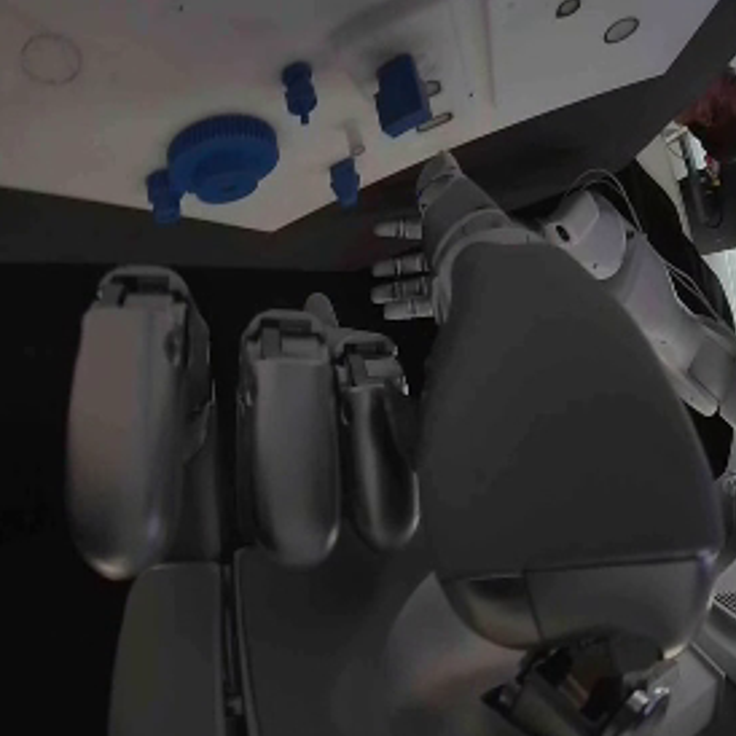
The point at 315,25: more than 0.07 metres from the lens or not? -> Yes.
Out of the point at 213,95 and the point at 347,200, which one is the farther away? -> The farther one is the point at 347,200.
Need to know if the point at 482,178 is further from the camera than the point at 208,127. -> Yes.
